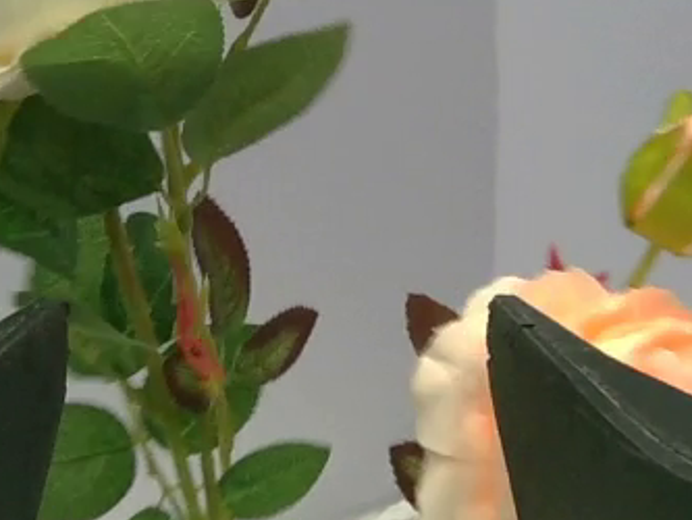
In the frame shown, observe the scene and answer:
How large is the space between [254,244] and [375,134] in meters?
0.12

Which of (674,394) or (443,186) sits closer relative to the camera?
(674,394)

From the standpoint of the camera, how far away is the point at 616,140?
552mm

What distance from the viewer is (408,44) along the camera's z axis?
586mm

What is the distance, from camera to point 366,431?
2.321 ft

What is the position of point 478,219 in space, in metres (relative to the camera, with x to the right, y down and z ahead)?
(0.109, -0.034, 0.679)

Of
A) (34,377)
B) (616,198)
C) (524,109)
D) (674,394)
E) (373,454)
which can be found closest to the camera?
(674,394)

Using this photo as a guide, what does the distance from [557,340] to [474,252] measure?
22.76 inches

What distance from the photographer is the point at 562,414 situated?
0.352 ft

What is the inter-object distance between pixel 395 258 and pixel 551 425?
54.2 cm

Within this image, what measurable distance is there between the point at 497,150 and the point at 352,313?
0.576 feet

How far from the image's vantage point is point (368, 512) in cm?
73.7

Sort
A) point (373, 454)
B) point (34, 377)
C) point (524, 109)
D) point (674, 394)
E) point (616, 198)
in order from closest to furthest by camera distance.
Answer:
point (674, 394) < point (34, 377) < point (616, 198) < point (524, 109) < point (373, 454)

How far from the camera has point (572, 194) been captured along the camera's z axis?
0.60 meters

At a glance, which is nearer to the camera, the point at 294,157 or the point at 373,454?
the point at 294,157

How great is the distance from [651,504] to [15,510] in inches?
3.52

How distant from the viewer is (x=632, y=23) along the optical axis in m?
0.51

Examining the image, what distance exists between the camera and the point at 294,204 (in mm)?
588

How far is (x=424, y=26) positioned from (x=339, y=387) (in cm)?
29.4

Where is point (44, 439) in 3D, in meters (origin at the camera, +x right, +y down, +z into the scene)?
(-0.050, 0.030, 0.136)

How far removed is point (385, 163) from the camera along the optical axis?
0.61 m

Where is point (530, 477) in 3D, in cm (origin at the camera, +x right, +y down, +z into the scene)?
(2.7, 3.2, 12.4)
